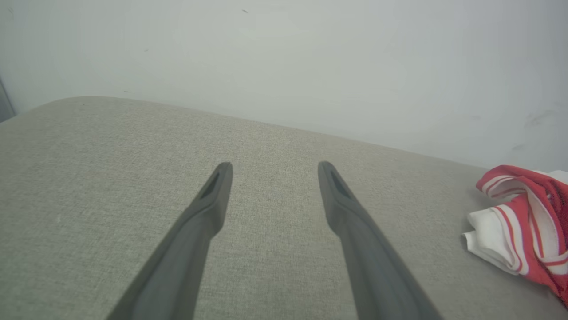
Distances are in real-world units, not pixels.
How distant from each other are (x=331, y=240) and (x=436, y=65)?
1.685 feet

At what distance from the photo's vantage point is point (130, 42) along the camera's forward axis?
1.522ft

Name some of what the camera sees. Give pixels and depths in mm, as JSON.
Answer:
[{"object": "wall", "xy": [284, 57], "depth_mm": 482}]

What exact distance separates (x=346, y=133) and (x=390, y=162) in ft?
0.757

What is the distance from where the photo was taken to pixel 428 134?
0.583 meters

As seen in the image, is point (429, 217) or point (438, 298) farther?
point (429, 217)

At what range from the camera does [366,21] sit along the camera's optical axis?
1.456 ft

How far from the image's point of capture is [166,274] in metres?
0.055

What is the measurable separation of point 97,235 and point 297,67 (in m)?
0.457

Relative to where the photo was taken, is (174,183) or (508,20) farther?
(508,20)

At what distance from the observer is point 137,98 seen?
532mm

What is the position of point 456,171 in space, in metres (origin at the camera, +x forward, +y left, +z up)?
(0.395, -0.330, -0.035)

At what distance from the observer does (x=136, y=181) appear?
21.4cm

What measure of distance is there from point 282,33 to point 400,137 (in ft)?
1.350

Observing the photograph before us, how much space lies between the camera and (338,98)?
53.1cm

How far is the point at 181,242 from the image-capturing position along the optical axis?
64 mm

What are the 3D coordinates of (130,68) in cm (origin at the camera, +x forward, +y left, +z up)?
(49.4, 35.1, 19.7)

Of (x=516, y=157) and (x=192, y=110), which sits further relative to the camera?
(x=516, y=157)
